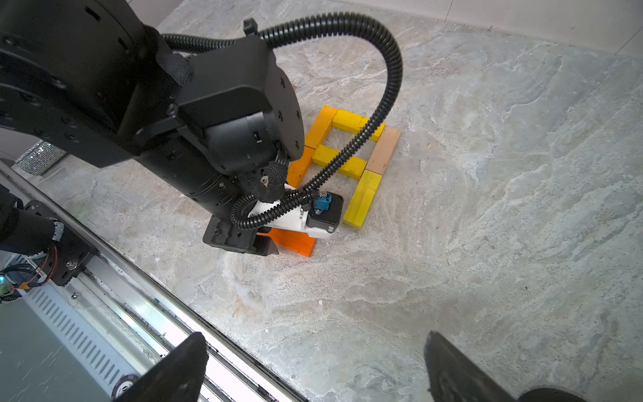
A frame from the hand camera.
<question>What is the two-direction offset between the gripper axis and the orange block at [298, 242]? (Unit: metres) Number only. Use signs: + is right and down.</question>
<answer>(-0.023, 0.100)</answer>
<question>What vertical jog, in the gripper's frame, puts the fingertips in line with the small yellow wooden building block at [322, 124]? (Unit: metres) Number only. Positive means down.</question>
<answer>-0.040</answer>
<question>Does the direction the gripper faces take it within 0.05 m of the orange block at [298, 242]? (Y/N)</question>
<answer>N</answer>
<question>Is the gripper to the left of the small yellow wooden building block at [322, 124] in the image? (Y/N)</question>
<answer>Y</answer>
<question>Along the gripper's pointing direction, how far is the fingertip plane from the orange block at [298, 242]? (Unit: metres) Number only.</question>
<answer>0.223</answer>
